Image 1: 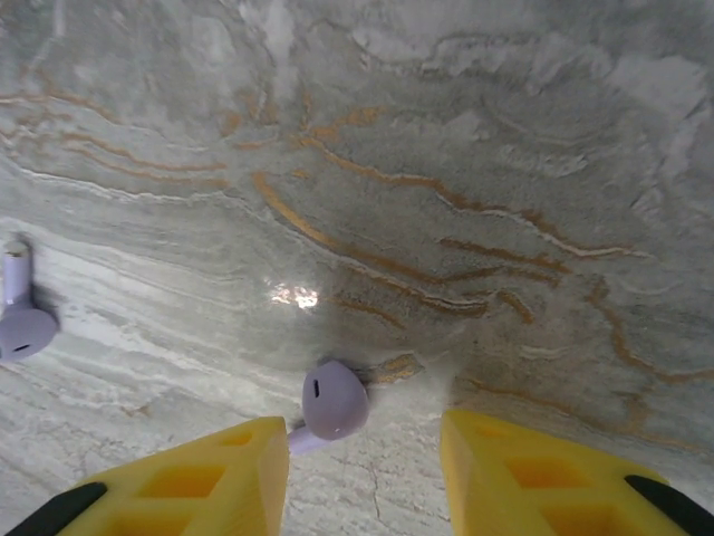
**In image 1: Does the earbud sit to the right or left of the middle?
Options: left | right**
left

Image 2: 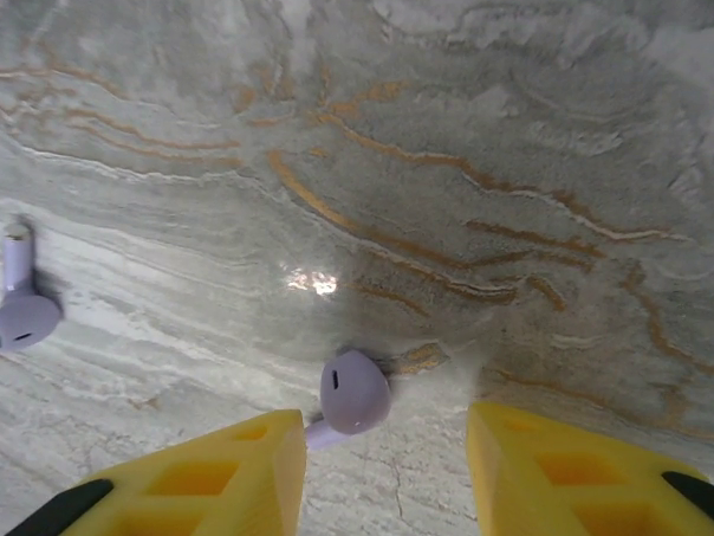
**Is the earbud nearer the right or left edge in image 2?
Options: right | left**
left

